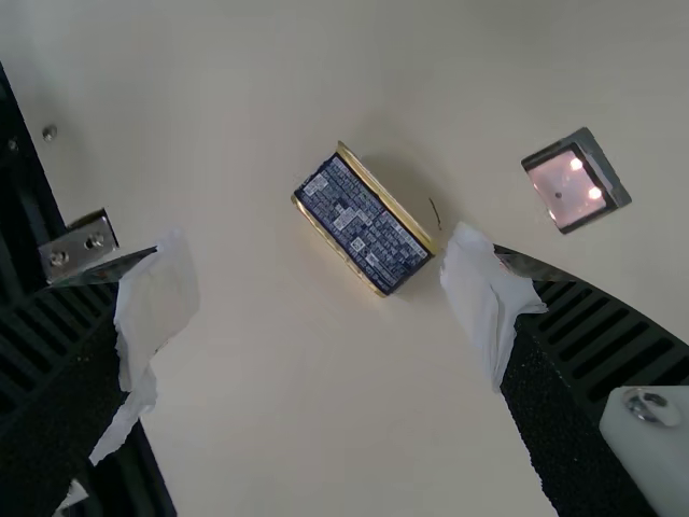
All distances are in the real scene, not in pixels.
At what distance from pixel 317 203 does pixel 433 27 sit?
0.172 m

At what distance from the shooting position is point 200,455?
337 millimetres

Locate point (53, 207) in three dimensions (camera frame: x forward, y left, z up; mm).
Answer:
(376, 263, 46)

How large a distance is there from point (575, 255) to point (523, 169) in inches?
2.79

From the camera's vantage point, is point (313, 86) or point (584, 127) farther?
point (313, 86)

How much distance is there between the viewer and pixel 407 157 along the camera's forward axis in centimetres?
32.1

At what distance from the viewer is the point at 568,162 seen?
0.981ft

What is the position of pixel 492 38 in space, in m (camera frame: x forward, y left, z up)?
(0.315, -0.110, 0.165)

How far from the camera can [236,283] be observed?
34.0 cm

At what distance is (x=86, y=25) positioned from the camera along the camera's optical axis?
0.382 meters

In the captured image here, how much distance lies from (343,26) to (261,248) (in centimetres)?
19.0

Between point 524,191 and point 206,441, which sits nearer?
point 524,191

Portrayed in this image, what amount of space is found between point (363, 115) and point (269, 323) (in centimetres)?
17.8

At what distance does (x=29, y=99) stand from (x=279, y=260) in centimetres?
28.8

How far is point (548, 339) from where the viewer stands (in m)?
0.078

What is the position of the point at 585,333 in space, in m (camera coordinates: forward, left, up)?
(0.078, -0.045, -0.014)

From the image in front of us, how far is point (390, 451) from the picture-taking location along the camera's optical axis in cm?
30.9

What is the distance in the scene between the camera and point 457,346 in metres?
0.305

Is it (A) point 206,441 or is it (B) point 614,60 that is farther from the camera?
(A) point 206,441

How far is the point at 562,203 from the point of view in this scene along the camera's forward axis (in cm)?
29.8

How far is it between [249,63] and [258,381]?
0.856 ft
